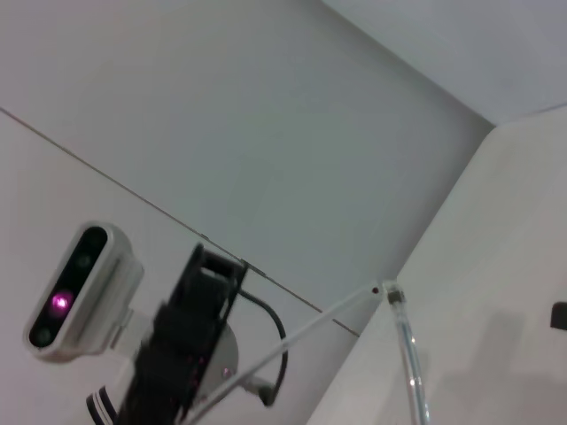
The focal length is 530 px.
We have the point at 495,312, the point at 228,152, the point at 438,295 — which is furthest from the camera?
the point at 228,152

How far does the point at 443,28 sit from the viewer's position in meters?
0.628

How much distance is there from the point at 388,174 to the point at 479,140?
14.8 centimetres

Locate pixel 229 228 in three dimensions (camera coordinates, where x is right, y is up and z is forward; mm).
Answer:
(-84, -21, 753)

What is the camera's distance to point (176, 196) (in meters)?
0.739

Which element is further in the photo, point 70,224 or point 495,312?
point 70,224

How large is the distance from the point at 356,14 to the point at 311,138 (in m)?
0.173

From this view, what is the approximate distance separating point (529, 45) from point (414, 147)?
0.796ft

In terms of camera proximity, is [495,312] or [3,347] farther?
[3,347]

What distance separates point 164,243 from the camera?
2.431 feet

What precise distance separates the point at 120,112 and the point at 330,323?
0.416 metres

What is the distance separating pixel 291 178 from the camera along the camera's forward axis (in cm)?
76.2

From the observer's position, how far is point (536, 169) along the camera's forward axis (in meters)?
0.616

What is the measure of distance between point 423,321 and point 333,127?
11.76 inches

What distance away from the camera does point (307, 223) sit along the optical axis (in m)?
0.770

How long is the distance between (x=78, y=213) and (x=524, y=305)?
552 mm

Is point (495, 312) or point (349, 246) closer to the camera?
point (495, 312)

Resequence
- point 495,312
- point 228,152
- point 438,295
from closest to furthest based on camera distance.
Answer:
point 495,312
point 438,295
point 228,152

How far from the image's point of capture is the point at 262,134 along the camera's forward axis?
0.750m

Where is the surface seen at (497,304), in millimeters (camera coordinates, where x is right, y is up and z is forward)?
(204, -89, 530)

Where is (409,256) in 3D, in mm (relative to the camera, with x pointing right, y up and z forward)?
(178, -63, 795)

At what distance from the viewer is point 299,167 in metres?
0.762

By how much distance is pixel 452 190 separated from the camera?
0.799 meters
